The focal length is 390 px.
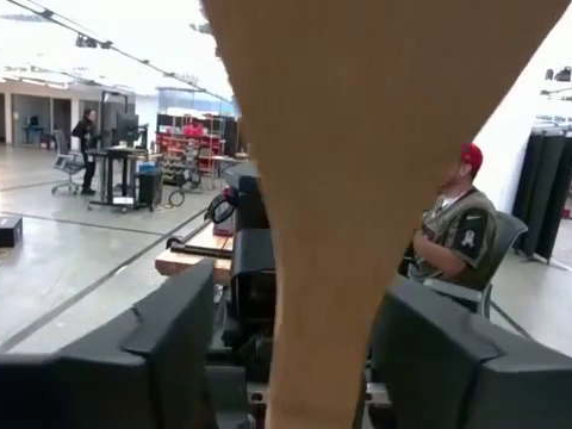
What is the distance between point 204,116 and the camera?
6113 millimetres

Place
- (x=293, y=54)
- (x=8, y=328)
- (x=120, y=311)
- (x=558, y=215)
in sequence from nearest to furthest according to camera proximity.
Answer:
1. (x=293, y=54)
2. (x=8, y=328)
3. (x=120, y=311)
4. (x=558, y=215)

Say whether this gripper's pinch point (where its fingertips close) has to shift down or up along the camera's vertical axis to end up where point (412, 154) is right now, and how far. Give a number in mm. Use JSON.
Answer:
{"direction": "up", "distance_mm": 31}

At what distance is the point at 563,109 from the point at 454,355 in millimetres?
6473

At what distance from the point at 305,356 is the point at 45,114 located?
22.273ft

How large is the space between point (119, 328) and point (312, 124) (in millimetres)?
49

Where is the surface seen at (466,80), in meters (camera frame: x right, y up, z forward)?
(0.029, 0.022, 0.066)

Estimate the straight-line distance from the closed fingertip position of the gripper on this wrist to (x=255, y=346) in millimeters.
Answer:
131

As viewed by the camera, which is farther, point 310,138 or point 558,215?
point 558,215

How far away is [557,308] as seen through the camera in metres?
4.016

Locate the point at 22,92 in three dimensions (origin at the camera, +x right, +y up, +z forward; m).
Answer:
(-3.929, 1.822, 5.403)

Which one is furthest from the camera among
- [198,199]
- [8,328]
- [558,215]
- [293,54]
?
[198,199]

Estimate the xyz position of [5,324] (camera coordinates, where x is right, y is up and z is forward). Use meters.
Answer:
(-1.912, -0.752, 2.449)

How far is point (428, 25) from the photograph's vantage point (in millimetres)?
62

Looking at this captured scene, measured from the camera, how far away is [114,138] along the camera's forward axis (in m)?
5.662

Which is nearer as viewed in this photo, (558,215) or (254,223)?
(254,223)

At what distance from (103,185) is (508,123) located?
18.701 ft

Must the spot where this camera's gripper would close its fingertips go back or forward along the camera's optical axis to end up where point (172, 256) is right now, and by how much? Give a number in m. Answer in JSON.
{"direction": "forward", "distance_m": 1.534}

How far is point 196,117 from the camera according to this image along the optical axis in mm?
6072

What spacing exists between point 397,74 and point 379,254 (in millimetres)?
35

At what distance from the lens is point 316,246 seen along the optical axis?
7.9 centimetres

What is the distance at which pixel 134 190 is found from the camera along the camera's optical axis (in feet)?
19.036

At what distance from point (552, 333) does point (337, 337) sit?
414.8 centimetres

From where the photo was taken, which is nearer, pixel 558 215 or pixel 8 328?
pixel 8 328

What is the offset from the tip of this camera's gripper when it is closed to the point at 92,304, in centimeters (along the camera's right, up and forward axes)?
(-151.1, -68.2, 276.6)

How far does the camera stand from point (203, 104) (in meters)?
6.112

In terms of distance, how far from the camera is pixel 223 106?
20.309ft
